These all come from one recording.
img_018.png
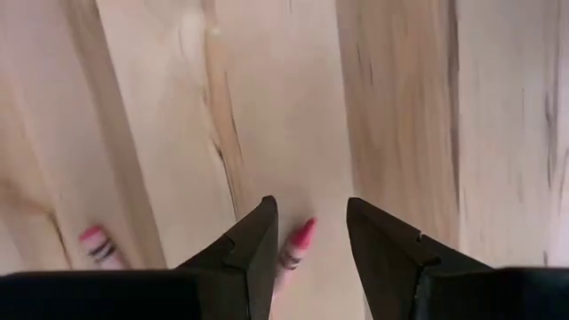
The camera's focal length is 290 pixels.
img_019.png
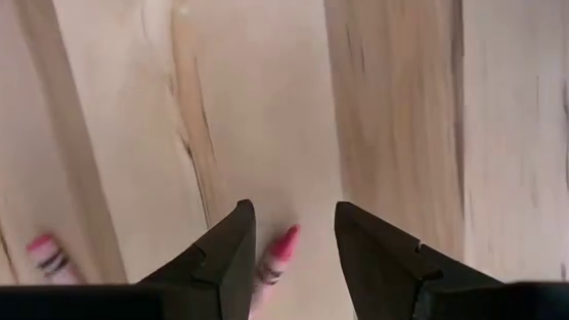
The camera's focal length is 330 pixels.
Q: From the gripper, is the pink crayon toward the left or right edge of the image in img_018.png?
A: left
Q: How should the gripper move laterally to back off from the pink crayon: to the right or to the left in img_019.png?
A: right
